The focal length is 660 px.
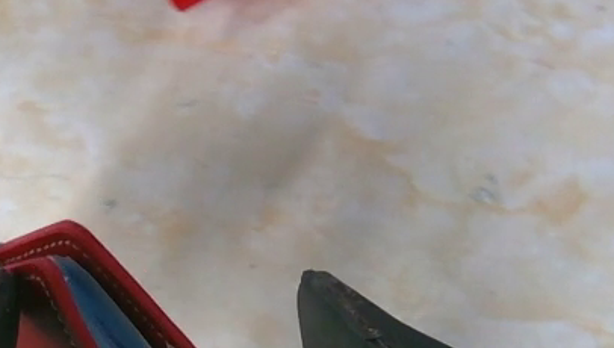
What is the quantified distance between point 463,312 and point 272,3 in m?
0.163

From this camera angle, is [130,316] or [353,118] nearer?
[130,316]

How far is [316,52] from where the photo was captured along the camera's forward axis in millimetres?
305

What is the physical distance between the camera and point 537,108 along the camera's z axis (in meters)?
0.274

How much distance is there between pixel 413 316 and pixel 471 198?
5.1 centimetres

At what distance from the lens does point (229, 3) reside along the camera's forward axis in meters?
0.323

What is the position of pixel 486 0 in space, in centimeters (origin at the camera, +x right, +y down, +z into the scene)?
(7.1, -7.1, 28.9)

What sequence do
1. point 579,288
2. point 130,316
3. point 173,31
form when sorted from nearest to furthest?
point 130,316 → point 579,288 → point 173,31

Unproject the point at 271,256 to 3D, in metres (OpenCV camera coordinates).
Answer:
(-0.017, 0.036, 0.289)

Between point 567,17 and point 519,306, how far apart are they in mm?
114

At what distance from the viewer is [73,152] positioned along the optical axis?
33.0 cm

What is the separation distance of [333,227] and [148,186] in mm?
94

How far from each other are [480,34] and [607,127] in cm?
6.0

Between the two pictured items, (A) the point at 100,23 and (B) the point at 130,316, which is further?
(A) the point at 100,23

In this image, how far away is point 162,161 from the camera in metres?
0.314

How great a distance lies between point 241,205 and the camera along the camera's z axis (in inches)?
11.72

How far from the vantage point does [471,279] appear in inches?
10.47

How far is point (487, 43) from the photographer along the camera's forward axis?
285 mm

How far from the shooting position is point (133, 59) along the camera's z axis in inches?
13.07

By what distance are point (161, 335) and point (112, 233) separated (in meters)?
0.174

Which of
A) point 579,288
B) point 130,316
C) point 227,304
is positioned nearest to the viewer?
point 130,316

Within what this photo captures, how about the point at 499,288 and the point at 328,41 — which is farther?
the point at 328,41

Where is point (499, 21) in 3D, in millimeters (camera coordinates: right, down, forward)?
(76, -61, 285)
